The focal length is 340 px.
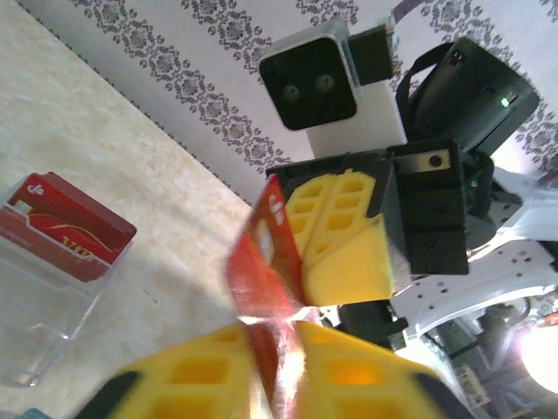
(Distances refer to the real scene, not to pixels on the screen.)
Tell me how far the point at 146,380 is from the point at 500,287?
1.495ft

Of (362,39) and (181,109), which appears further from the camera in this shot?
(181,109)

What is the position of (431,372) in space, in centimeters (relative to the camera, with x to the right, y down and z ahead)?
(3.1, 3.1, 6.6)

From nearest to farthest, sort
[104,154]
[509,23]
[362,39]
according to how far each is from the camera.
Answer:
[362,39]
[104,154]
[509,23]

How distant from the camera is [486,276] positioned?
1.364 ft

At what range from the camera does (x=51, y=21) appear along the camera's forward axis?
613 mm

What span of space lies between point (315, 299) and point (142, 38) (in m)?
0.65

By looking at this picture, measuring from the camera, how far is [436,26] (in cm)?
54.7

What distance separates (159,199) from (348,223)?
0.41 metres

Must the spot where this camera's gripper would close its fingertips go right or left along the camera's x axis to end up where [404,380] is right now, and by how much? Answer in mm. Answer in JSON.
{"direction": "right", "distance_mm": 23}

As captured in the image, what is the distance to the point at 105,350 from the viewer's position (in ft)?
1.00

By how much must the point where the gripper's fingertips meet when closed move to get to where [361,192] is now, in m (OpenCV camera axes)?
(0.036, -0.042, 0.048)

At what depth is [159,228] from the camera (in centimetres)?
45.5

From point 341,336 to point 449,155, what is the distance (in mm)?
122

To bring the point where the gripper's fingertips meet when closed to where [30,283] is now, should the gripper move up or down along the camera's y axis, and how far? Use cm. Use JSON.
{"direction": "down", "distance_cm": 2.7}

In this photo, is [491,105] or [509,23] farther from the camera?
[509,23]

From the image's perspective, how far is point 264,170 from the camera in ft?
2.36

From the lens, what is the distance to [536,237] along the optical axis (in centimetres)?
33.9

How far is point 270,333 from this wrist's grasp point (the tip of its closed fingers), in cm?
1.6

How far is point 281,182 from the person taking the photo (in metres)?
0.19

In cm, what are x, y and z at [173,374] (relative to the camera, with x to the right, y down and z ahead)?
(-2.1, 3.4, 7.2)

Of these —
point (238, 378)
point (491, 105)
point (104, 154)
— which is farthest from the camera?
point (104, 154)

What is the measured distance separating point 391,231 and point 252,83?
0.56 meters

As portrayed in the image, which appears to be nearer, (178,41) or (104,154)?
(104,154)

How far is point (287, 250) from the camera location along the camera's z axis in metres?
0.11

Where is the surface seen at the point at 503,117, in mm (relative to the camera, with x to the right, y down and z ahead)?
(144, -59, 212)

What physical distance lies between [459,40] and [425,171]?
0.10 metres
